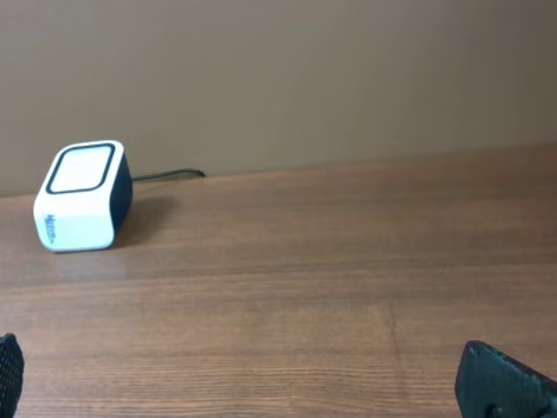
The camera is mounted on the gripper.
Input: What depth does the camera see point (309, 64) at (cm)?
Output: 56.6 centimetres
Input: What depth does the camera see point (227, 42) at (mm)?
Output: 551 millimetres
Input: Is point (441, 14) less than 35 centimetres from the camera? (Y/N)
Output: N
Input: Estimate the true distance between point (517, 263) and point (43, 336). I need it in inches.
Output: 16.3 inches
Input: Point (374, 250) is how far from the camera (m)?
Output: 0.444 metres
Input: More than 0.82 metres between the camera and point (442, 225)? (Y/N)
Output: N
